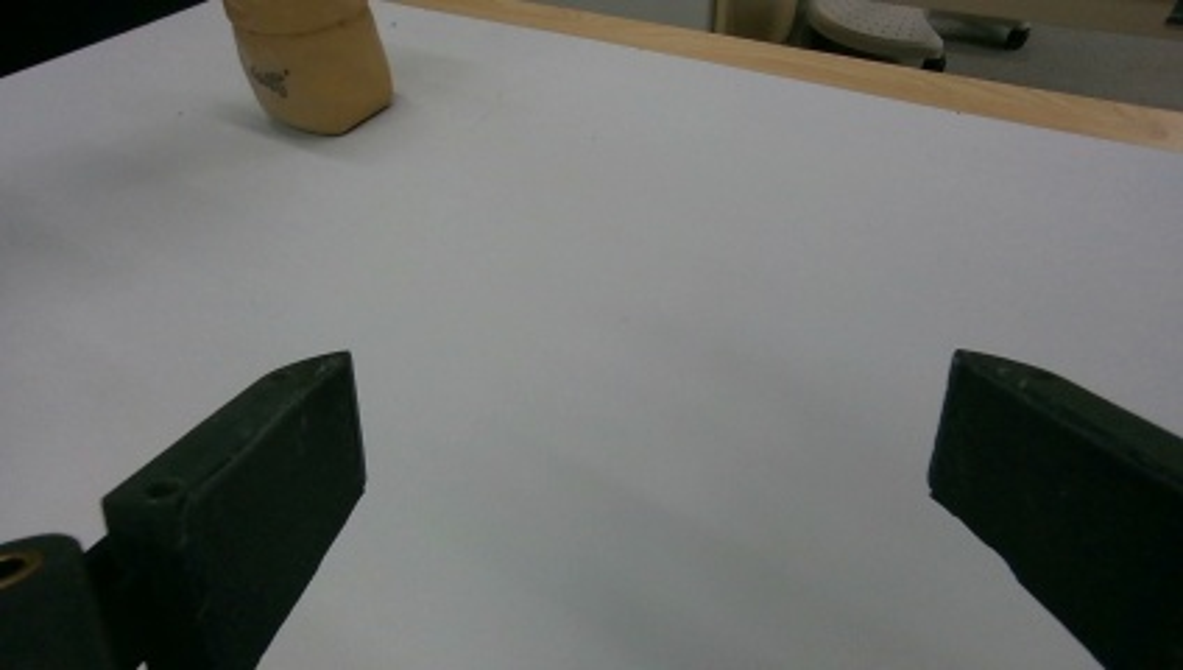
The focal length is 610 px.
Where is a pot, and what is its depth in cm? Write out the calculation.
Pixel: (308, 62)
Opposite edges: (244, 68), (389, 68)
Apparent size = 389 - 244 = 145 px
Actual size: about 7.7 cm
Depth = focal length * actual size / apparent size = 610 * 7.7 / 145 = 32.4 cm
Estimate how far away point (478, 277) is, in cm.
25.9
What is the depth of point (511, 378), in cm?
22.0
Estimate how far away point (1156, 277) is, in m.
0.236
